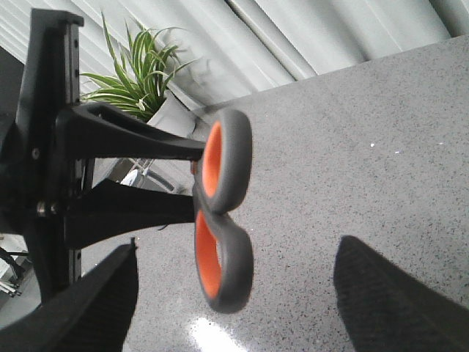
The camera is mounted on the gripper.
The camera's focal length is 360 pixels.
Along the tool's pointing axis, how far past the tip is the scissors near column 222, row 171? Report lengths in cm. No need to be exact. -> Around 2 cm.
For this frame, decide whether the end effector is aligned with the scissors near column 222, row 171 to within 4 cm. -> Yes.
